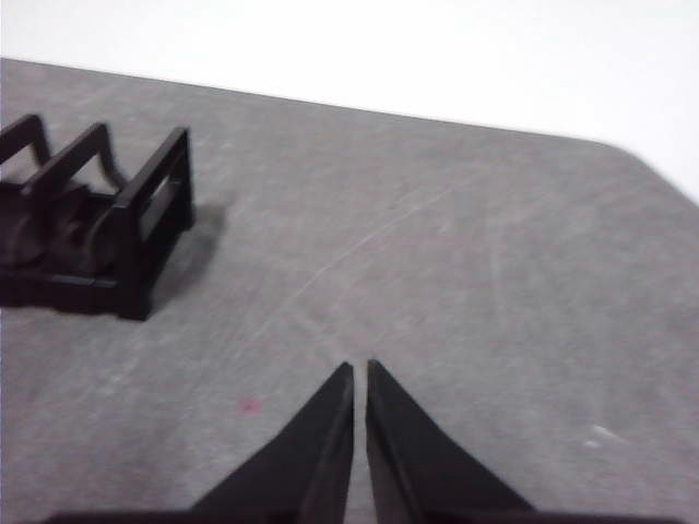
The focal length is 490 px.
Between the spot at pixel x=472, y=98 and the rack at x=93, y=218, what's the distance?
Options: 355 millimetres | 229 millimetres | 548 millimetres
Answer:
548 millimetres
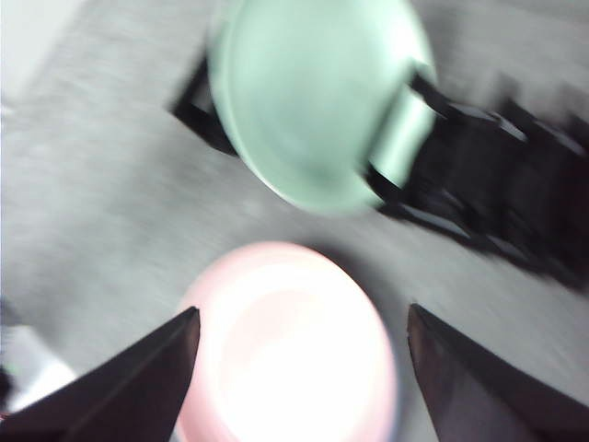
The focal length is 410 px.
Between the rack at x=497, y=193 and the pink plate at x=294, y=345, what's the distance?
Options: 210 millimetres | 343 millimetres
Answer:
210 millimetres
